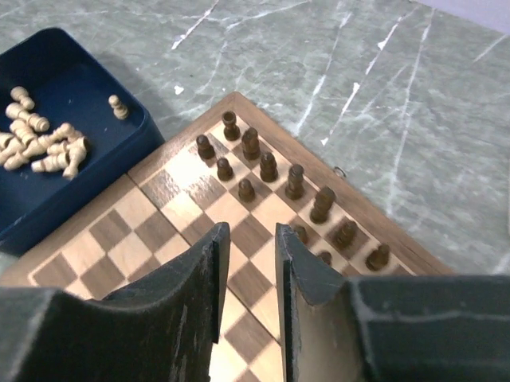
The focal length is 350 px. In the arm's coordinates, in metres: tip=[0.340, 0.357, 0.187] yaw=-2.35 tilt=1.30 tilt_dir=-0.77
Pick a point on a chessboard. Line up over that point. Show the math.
Chessboard: pixel (147, 218)
Spot straight below the gripper: (266, 288)
Error right in the picture ~ -0.109 m
Error up in the picture ~ 0.062 m
Picture right, in the arm's axes = (cos(yaw), sin(yaw)) = (cos(-2.35), sin(-2.35)) = (-0.703, -0.711)
Picture up, in the arm's axes = (-sin(yaw), cos(yaw)) = (0.711, -0.703)
Move = error right * picture right + error up * picture up = -0.109 * (-0.703, -0.711) + 0.062 * (0.711, -0.703) = (0.121, 0.034) m
Goal = tip + move = (0.340, 0.357) + (0.121, 0.034) = (0.461, 0.391) m
Length of the move = sqrt(0.121**2 + 0.034**2) = 0.126 m
Already lined up (within 0.02 m)? 0.126 >= 0.02, so no
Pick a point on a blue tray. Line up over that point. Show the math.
Blue tray: pixel (9, 206)
Spot straight below the gripper: (266, 288)
Error right in the picture ~ -0.265 m
Error up in the picture ~ 0.085 m
Picture right, in the arm's axes = (cos(yaw), sin(yaw)) = (cos(-2.35), sin(-2.35)) = (-0.703, -0.711)
Picture up, in the arm's axes = (-sin(yaw), cos(yaw)) = (0.711, -0.703)
Move = error right * picture right + error up * picture up = -0.265 * (-0.703, -0.711) + 0.085 * (0.711, -0.703) = (0.247, 0.129) m
Goal = tip + move = (0.340, 0.357) + (0.247, 0.129) = (0.587, 0.486) m
Length of the move = sqrt(0.247**2 + 0.129**2) = 0.279 m
Already lined up (within 0.02 m)? 0.279 >= 0.02, so no
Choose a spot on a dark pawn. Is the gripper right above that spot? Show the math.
Dark pawn: pixel (232, 130)
Spot straight below the gripper: (266, 288)
Error right in the picture ~ -0.032 m
Error up in the picture ~ 0.147 m
Picture right, in the arm's axes = (cos(yaw), sin(yaw)) = (cos(-2.35), sin(-2.35)) = (-0.703, -0.711)
Picture up, in the arm's axes = (-sin(yaw), cos(yaw)) = (0.711, -0.703)
Move = error right * picture right + error up * picture up = -0.032 * (-0.703, -0.711) + 0.147 * (0.711, -0.703) = (0.127, -0.081) m
Goal = tip + move = (0.340, 0.357) + (0.127, -0.081) = (0.467, 0.276) m
Length of the move = sqrt(0.127**2 + (-0.081)**2) = 0.151 m
Lined up (within 0.02 m)? 0.151 >= 0.02, so no
